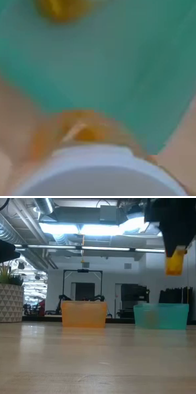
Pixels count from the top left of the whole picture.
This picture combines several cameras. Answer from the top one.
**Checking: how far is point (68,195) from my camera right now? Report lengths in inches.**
3.3

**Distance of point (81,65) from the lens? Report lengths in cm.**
31.5

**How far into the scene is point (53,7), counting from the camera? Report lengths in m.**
0.290

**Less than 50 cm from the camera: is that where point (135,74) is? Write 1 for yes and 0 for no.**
1

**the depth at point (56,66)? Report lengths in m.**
0.306

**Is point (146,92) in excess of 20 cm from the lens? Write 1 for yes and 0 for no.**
1

